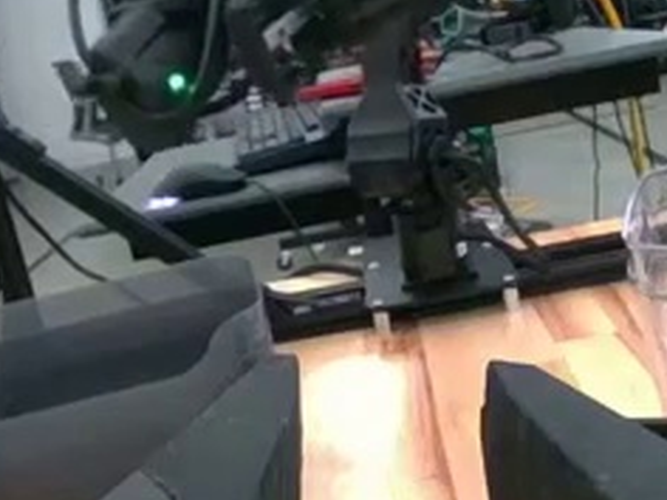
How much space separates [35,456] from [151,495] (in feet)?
1.358

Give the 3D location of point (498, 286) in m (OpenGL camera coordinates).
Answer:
(0.135, -0.030, -0.755)

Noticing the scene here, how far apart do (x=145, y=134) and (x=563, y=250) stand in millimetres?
426

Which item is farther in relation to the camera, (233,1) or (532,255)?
(532,255)

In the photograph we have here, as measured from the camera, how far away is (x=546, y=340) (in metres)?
0.674

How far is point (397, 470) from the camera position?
21.07 inches

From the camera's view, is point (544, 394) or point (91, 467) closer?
point (544, 394)

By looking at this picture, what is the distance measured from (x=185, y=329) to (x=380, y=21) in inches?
8.43

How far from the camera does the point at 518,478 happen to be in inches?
3.71

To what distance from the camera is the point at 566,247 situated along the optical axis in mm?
821

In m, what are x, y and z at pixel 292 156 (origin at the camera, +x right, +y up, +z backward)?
(-0.053, 0.120, -1.170)

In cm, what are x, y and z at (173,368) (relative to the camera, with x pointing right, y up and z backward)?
(-9.7, -7.2, -55.6)

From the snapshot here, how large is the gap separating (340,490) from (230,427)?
459 millimetres

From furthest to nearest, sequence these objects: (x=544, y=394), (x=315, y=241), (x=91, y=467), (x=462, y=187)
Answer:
(x=315, y=241) > (x=462, y=187) > (x=91, y=467) > (x=544, y=394)

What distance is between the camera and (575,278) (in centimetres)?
76.8

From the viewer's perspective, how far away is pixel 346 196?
1100 millimetres

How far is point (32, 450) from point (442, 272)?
0.412m

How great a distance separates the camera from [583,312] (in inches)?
28.09

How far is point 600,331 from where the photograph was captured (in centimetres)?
66.6

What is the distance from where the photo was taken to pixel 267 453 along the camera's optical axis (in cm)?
7.9

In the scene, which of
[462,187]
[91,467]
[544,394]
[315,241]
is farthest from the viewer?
[315,241]

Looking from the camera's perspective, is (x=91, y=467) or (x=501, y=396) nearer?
(x=501, y=396)

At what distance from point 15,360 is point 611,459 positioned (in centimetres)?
51.6
